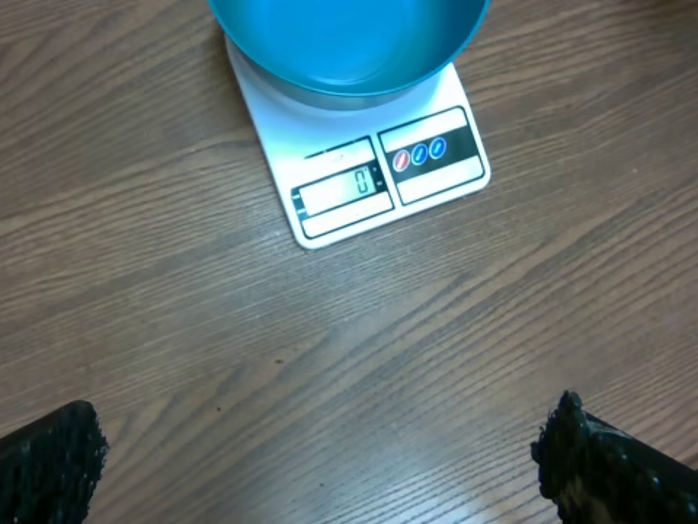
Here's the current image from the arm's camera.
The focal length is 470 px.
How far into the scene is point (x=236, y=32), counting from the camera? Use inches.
11.4 in
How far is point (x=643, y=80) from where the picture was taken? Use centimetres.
39.1 cm
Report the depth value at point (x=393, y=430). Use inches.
13.4 in
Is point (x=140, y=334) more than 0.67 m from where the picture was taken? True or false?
false
